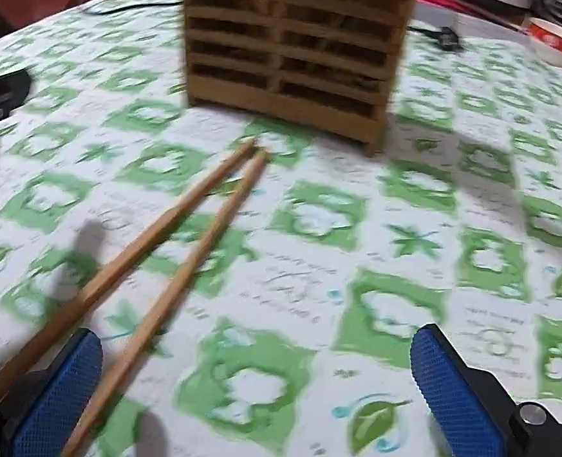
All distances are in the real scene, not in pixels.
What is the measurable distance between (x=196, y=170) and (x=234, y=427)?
5.58 inches

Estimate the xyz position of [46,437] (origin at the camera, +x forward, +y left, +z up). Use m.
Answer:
(0.068, 0.051, -0.047)

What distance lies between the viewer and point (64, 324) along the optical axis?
0.459ft

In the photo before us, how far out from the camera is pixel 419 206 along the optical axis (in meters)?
0.209

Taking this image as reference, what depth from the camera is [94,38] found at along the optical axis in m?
0.370

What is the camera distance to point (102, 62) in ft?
1.050

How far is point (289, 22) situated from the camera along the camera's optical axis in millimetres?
206

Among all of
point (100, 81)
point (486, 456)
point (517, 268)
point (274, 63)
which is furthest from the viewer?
point (100, 81)

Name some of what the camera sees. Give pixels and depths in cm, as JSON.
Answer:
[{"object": "wooden holder", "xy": [295, 27], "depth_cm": 20.7}, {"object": "tabletop", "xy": [481, 208], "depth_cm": 21.1}]

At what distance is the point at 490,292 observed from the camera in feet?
0.555

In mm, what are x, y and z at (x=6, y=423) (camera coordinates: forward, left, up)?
(61, 57, -42)

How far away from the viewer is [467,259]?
0.601 ft

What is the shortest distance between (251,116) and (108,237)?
5.23 inches

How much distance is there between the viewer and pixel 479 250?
7.38 inches

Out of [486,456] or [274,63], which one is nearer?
[486,456]

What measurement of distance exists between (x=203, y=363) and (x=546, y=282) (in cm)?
17.4

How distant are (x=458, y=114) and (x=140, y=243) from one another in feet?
0.858

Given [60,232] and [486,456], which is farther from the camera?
[60,232]
